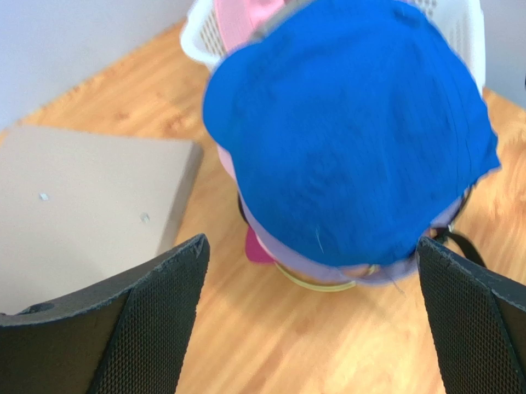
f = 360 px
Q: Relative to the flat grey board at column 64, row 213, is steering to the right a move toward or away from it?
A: away from
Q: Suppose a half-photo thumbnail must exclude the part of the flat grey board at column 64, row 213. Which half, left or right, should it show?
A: right
